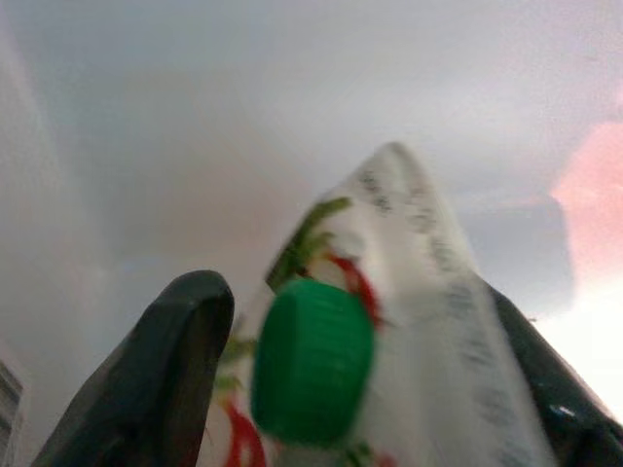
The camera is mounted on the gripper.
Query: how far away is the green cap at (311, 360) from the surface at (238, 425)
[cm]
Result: 2.6 cm
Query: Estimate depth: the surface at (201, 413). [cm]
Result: 7.6 cm
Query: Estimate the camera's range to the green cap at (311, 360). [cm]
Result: 6.5 cm
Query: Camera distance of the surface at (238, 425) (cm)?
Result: 7.7 cm
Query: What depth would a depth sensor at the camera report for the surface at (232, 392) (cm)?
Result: 8.1 cm
